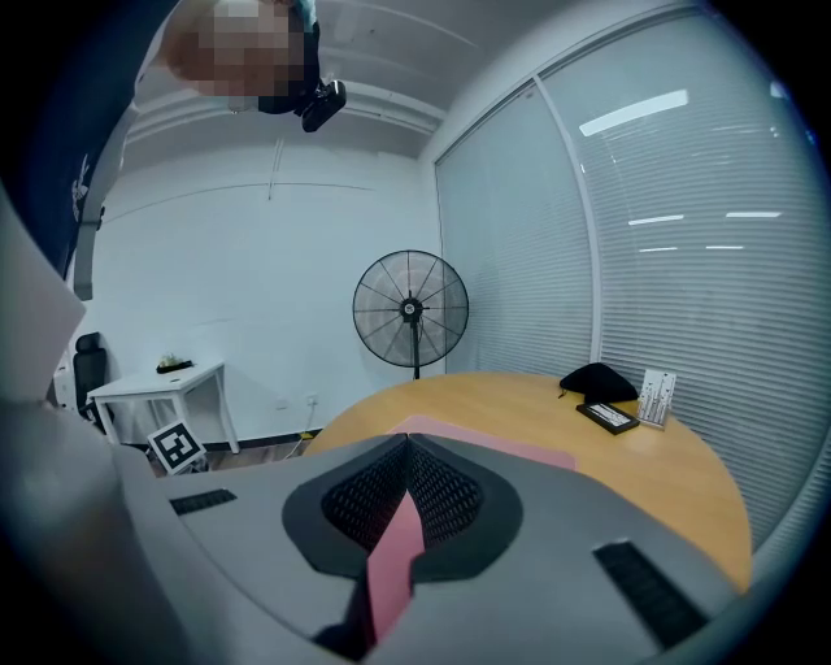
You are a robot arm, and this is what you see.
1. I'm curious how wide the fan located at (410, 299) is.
The fan located at (410, 299) has a width of 0.72m.
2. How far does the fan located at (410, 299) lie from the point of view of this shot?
Looking through the camera, the fan located at (410, 299) is about 1.23m away.
